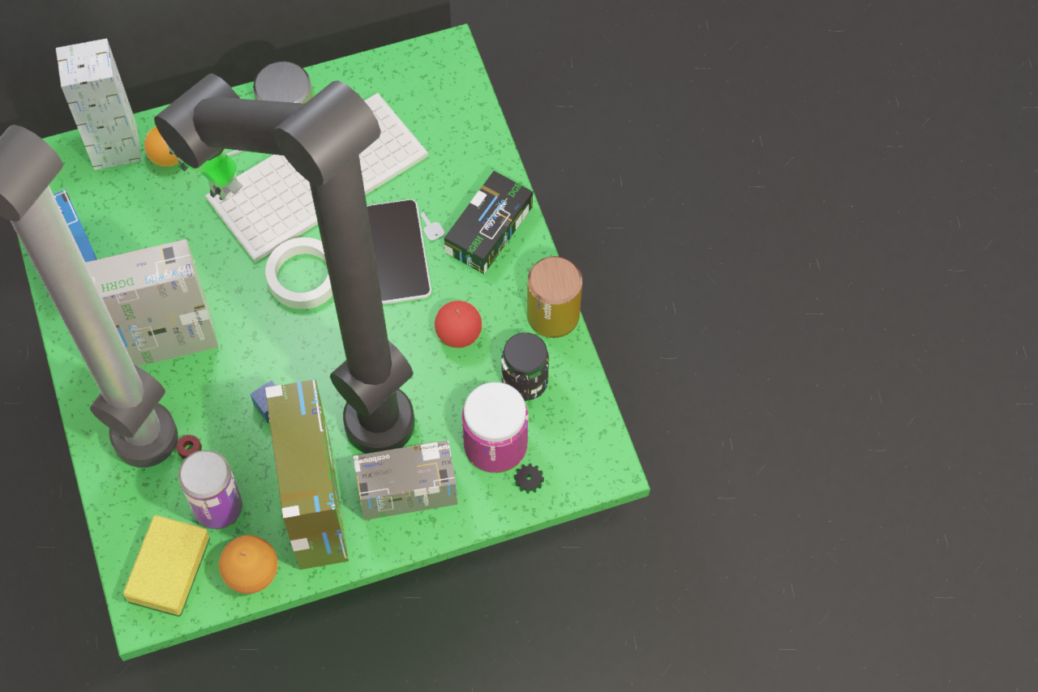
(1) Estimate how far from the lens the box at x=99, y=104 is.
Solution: About 247 cm.
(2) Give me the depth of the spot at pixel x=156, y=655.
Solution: About 298 cm from the camera.
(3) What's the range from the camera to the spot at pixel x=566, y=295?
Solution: I'd estimate 239 cm.
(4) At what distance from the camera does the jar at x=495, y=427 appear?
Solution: It's roughly 230 cm from the lens.
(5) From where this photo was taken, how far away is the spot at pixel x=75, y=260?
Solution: Its depth is about 196 cm.
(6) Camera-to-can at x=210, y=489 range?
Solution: 225 cm.
